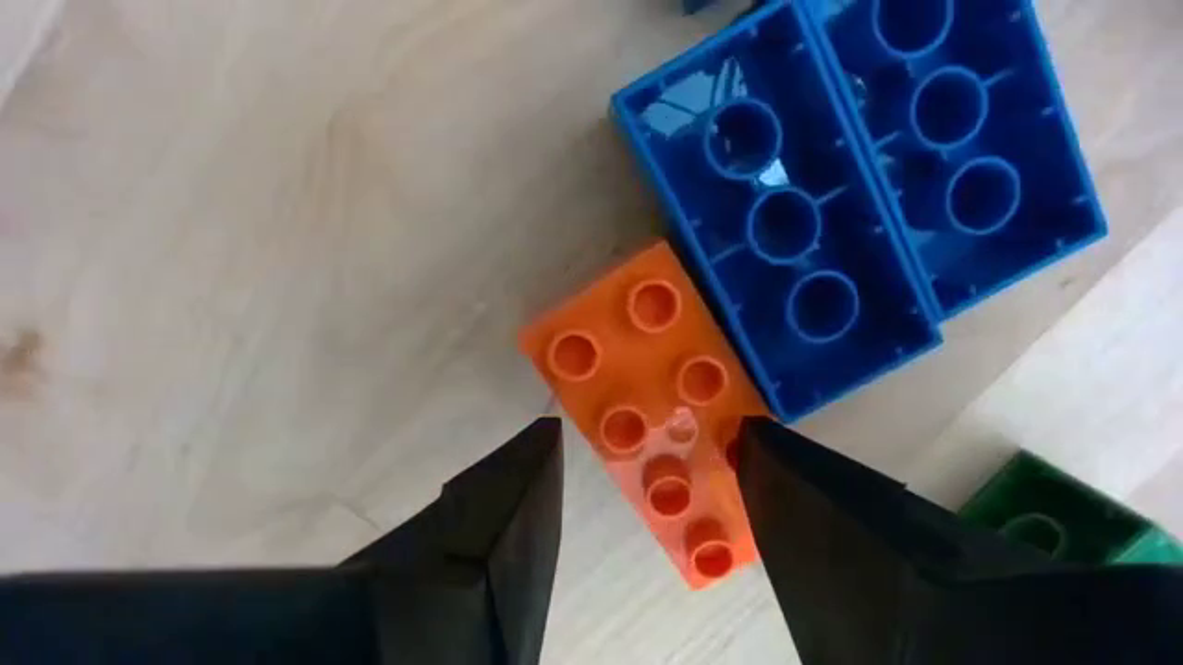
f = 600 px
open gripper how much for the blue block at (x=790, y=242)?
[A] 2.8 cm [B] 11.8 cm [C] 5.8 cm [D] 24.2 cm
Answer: A
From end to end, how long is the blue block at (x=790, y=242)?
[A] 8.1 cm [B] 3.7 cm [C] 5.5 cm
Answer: C
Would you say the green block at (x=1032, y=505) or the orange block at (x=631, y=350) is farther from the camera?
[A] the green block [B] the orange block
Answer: A
